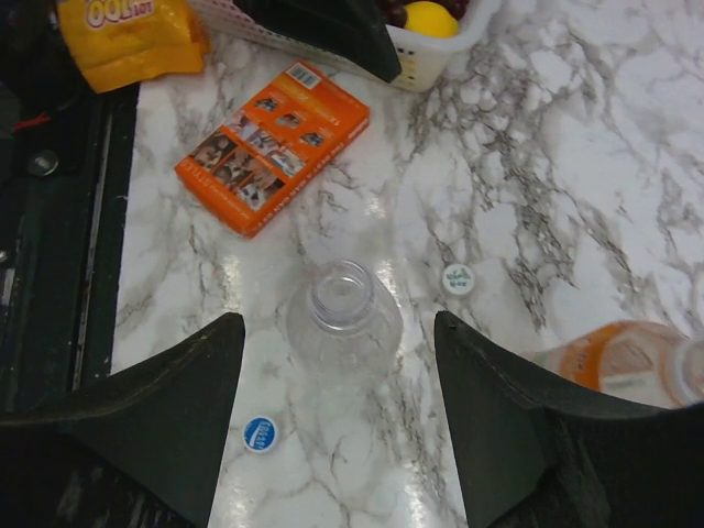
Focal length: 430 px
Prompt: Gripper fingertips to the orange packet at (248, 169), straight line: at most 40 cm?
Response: Yes

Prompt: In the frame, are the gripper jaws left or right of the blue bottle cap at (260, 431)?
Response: Right

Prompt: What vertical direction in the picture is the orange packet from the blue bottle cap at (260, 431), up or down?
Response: Up

